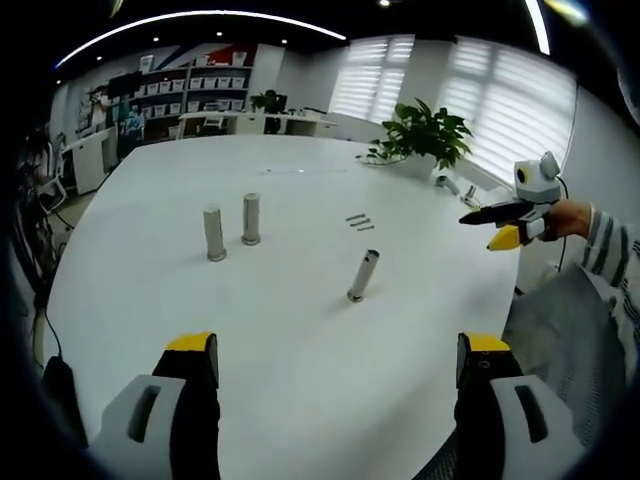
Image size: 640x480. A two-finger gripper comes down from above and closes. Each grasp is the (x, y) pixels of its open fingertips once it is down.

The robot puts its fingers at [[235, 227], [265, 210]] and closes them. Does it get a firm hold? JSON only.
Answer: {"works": true}

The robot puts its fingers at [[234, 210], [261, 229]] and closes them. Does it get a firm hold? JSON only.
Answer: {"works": true}

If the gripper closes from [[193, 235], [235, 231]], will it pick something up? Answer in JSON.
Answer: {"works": true}

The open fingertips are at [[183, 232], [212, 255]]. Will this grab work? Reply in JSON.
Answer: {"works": false, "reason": "slips"}

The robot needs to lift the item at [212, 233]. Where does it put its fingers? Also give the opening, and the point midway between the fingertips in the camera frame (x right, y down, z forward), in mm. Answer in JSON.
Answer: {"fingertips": [[196, 234], [231, 230]], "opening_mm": 41, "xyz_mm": [-135, -14, 211]}

